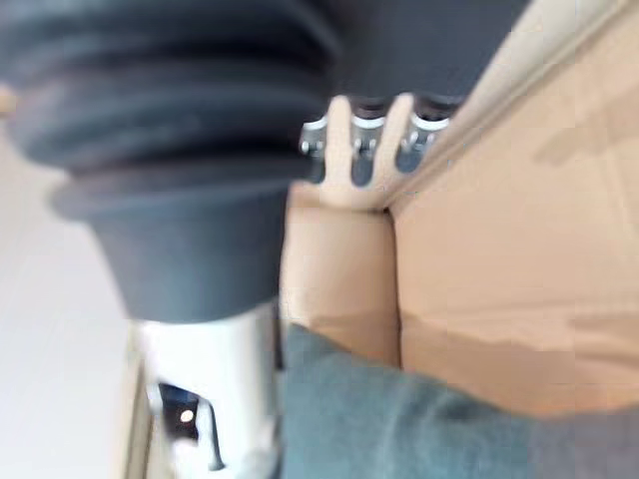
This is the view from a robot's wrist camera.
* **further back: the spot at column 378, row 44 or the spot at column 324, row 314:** The spot at column 324, row 314.
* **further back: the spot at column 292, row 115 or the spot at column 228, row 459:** The spot at column 228, row 459.
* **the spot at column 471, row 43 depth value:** 6.5 centimetres.
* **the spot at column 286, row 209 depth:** 6.1 centimetres.
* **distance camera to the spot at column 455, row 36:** 6.2 centimetres.
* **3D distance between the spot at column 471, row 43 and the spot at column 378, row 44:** 2.4 centimetres.
